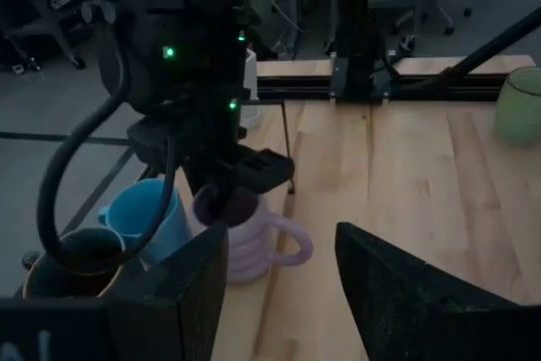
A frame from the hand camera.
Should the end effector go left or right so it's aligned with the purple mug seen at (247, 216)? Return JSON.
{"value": "left"}
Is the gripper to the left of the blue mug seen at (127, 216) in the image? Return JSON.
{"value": false}
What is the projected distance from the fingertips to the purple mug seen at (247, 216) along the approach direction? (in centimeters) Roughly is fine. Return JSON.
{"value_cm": 21}
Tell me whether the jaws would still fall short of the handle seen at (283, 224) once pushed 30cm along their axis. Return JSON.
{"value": false}
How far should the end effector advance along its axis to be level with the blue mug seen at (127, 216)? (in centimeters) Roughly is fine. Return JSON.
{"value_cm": 27}
